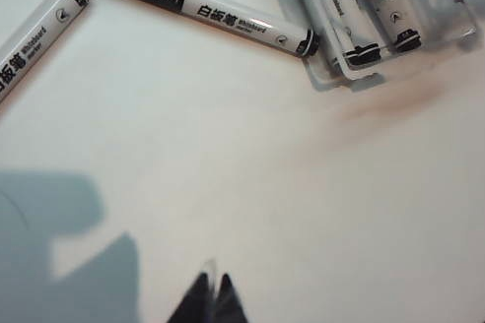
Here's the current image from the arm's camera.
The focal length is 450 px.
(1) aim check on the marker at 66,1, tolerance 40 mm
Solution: no
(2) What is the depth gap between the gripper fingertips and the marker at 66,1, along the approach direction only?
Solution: 156 mm
